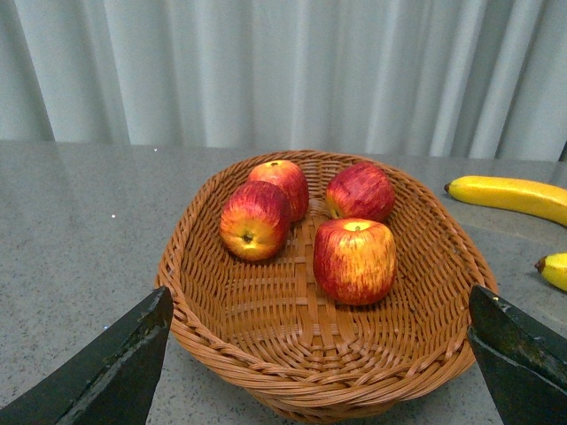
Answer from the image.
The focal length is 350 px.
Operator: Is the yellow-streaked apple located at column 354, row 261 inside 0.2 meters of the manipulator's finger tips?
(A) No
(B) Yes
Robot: B
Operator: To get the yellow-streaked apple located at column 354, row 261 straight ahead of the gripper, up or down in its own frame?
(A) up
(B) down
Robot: B
